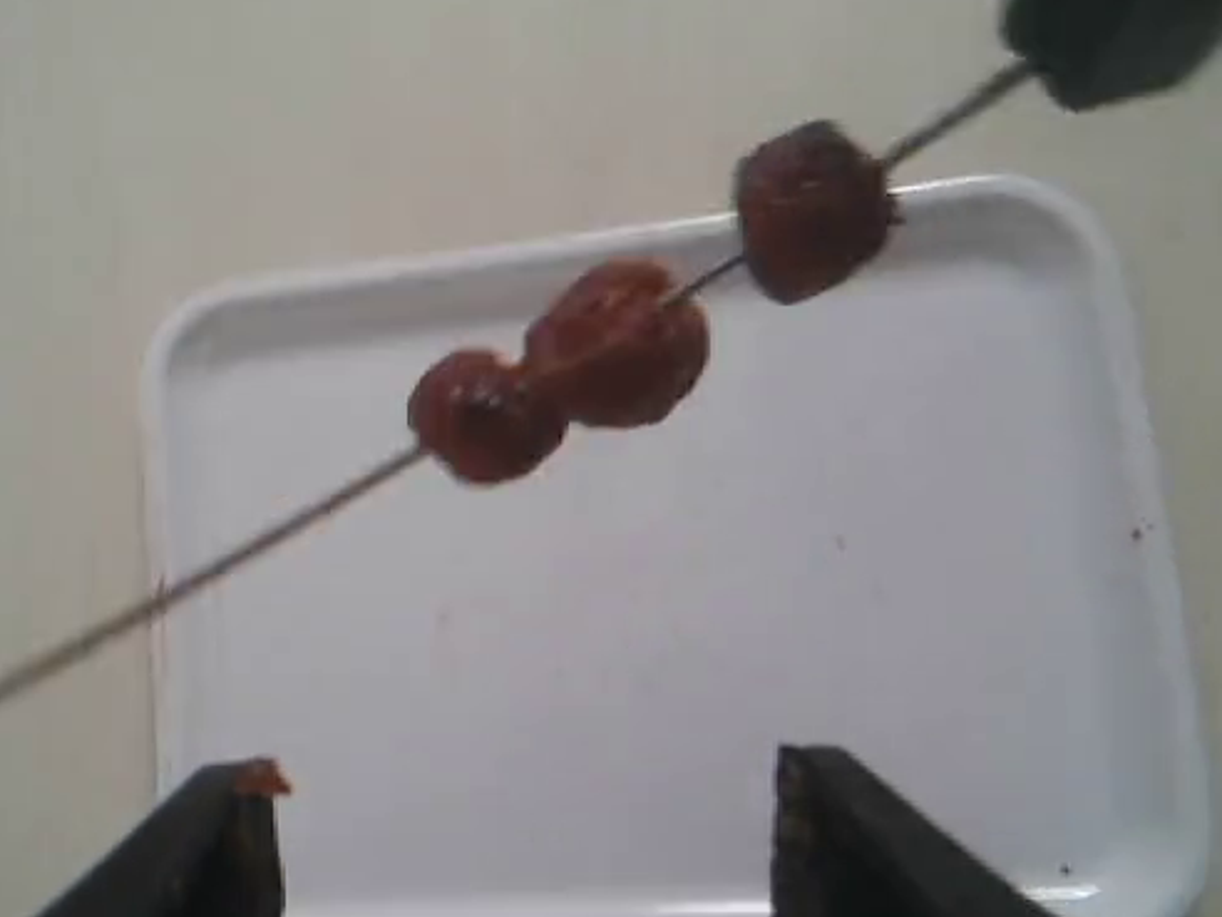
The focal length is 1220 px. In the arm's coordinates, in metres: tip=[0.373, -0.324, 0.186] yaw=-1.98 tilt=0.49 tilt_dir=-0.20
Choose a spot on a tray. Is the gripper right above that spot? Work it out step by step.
Tray: pixel (887, 547)
Where the gripper would land: (597, 730)
Error right in the image ~ 0.075 m
Error up in the image ~ 0.047 m
Image right, in the arm's axes = (cos(yaw), sin(yaw)) = (cos(-1.98), sin(-1.98)) = (-0.398, -0.917)
Image up, in the arm's axes = (-sin(yaw), cos(yaw)) = (0.917, -0.398)
Move = error right * image right + error up * image up = 0.075 * (-0.398, -0.917) + 0.047 * (0.917, -0.398) = (0.013, -0.087) m
Target = tip + move = (0.373, -0.324) + (0.013, -0.087) = (0.386, -0.411) m
Length of the move = sqrt(0.013**2 + (-0.087)**2) = 0.088 m
Lined up (within 0.02 m)? 0.088 >= 0.02, so no
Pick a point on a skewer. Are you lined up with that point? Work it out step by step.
Skewer: pixel (31, 672)
Where the gripper would land: (597, 730)
Error right in the image ~ -0.158 m
Error up in the image ~ 0.014 m
Image right, in the arm's axes = (cos(yaw), sin(yaw)) = (cos(-1.98), sin(-1.98)) = (-0.398, -0.917)
Image up, in the arm's axes = (-sin(yaw), cos(yaw)) = (0.917, -0.398)
Move = error right * image right + error up * image up = -0.158 * (-0.398, -0.917) + 0.014 * (0.917, -0.398) = (0.076, 0.139) m
Target = tip + move = (0.373, -0.324) + (0.076, 0.139) = (0.449, -0.185) m
Length of the move = sqrt(0.076**2 + 0.139**2) = 0.158 m
Lined up (within 0.02 m)? 0.158 >= 0.02, so no
